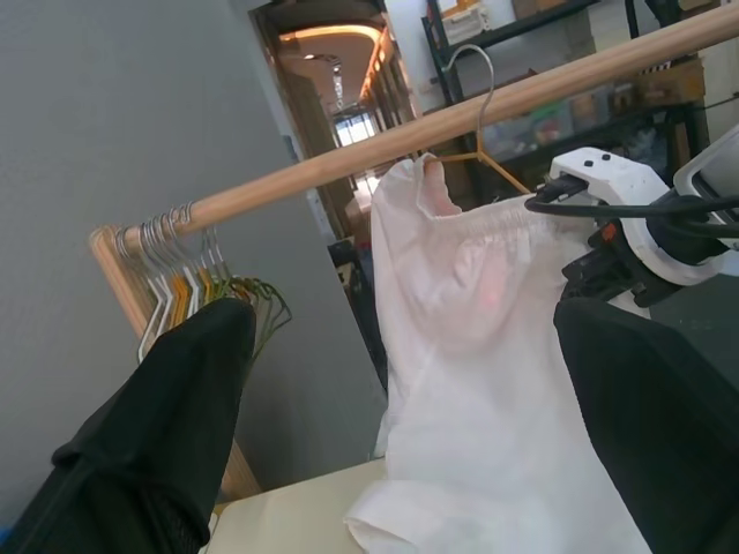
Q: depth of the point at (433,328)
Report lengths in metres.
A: Depth: 0.420 m.
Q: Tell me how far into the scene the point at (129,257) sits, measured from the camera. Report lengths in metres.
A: Around 0.465 m.
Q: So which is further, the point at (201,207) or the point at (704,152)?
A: The point at (201,207).
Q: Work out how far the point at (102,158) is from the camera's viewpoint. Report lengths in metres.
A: I'd say 0.614 m.
